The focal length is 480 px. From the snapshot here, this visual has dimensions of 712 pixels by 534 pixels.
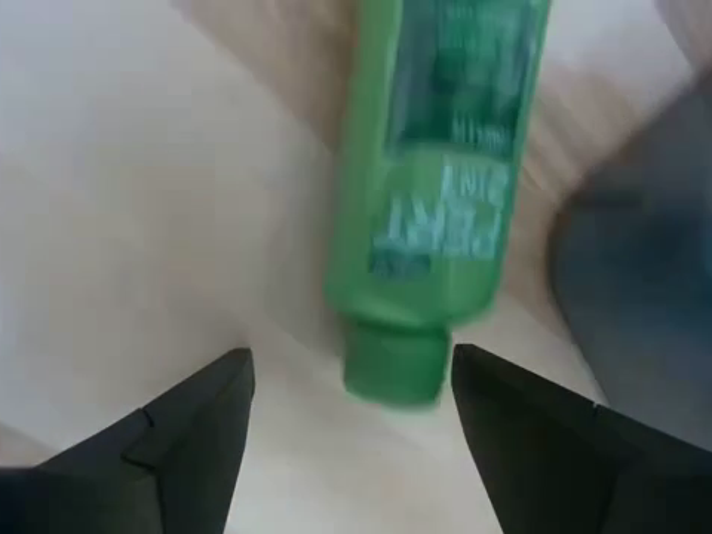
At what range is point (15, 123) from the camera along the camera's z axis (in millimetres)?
89

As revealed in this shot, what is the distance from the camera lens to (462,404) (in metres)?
0.10

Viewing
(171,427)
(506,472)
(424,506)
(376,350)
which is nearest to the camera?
(171,427)

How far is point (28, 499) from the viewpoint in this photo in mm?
33

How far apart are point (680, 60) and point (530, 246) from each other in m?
0.07

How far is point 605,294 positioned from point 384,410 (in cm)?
7.0

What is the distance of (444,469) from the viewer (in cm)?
14.7

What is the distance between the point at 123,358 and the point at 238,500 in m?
0.05

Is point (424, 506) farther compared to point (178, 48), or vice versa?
point (424, 506)

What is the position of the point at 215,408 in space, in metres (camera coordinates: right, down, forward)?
(-0.022, 0.022, 0.074)

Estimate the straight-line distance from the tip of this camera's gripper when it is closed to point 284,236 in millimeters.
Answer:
33

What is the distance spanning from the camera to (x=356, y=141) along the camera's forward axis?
0.10 meters

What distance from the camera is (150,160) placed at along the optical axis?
10.1cm

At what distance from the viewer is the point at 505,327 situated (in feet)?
0.48

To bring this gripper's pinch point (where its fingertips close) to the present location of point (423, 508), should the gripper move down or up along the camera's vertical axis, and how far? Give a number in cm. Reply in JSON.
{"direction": "down", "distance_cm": 5.3}

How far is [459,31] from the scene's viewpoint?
0.10 m

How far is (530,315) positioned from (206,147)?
0.345ft

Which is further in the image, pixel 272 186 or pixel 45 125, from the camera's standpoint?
pixel 272 186

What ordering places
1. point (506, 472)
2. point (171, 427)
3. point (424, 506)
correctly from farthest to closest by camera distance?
point (424, 506)
point (506, 472)
point (171, 427)

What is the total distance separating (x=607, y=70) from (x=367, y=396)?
0.12 metres

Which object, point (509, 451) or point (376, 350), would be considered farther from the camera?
point (376, 350)

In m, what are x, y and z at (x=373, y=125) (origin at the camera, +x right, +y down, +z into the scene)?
(0.003, -0.028, 0.095)

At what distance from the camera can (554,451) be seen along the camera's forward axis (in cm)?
7.2

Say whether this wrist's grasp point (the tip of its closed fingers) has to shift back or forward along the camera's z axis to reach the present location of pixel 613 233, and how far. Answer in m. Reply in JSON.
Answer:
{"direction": "forward", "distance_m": 0.031}

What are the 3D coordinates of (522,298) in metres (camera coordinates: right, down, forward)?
(0.049, 0.010, 0.148)

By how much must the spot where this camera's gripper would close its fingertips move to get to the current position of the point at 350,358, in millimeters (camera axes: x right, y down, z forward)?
(-2, 1, 0)
